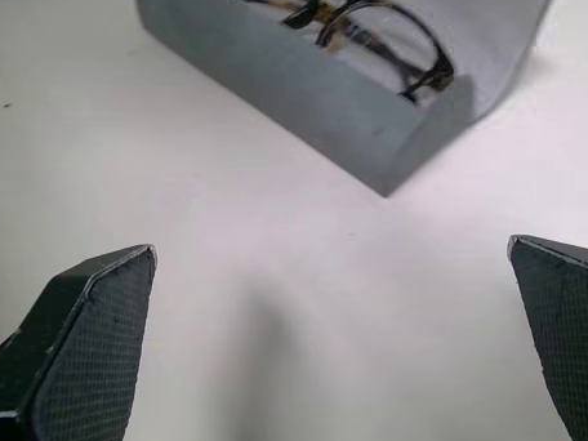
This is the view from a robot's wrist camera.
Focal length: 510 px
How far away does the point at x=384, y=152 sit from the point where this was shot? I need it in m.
Estimated at 0.181 m.

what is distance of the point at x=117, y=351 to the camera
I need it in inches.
Maybe 3.1 in.

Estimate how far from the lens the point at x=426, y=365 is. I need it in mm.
145 mm.

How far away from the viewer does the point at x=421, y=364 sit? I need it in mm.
146 mm from the camera.

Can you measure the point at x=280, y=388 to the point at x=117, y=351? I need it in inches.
It's about 2.9 in.

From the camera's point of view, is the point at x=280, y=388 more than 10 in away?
No.

